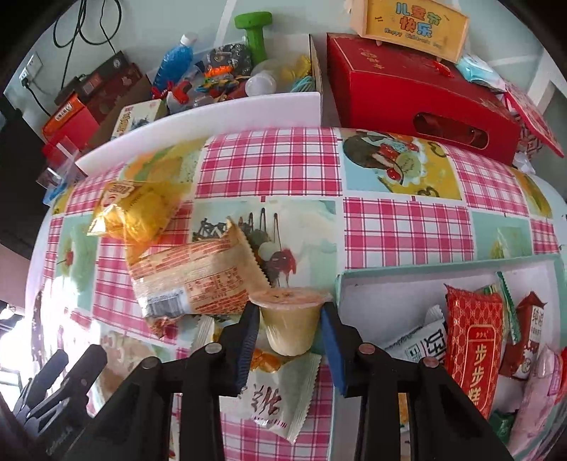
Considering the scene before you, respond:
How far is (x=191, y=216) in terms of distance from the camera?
17.0 cm

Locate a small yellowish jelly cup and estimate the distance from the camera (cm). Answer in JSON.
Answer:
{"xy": [291, 326], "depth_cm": 10.9}

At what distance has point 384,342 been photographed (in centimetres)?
12.8

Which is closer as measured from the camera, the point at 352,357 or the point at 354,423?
the point at 352,357

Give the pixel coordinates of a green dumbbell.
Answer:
(255, 35)

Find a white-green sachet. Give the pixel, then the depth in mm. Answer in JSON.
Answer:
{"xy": [284, 397], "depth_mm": 110}

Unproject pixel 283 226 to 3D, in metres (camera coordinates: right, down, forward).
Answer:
(-0.003, -0.017, 0.161)

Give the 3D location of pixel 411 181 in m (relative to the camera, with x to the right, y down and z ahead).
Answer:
(0.107, -0.059, 0.159)

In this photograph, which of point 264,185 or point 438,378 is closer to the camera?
point 438,378

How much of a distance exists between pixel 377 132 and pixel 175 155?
20.7 centimetres

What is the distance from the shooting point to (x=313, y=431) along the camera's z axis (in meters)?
0.11

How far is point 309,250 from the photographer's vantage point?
155mm

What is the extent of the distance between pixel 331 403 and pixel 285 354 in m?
0.05

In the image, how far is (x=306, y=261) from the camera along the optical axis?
15.3 centimetres

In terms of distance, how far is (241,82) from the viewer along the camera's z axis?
28.1 centimetres

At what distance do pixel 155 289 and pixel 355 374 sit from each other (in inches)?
4.95

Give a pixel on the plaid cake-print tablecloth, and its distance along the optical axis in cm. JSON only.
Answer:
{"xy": [408, 227], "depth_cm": 15.1}

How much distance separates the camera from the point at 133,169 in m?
0.19

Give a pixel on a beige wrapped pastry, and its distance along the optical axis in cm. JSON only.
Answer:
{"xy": [198, 280], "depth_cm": 12.3}

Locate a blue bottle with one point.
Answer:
(174, 60)

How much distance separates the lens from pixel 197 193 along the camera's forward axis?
6.85 inches

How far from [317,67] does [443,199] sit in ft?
0.84

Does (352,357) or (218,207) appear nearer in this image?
(352,357)
